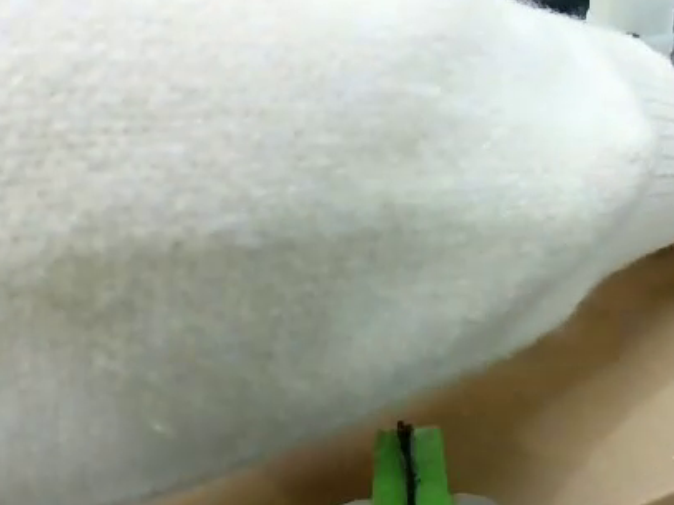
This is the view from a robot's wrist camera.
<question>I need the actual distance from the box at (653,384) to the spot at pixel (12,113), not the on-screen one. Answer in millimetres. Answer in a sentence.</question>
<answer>I'd say 188 mm.</answer>
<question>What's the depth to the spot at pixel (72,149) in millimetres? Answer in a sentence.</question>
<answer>It's 65 mm away.</answer>
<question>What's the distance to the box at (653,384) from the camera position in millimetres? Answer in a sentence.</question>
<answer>The camera is 173 mm from the box at (653,384).</answer>
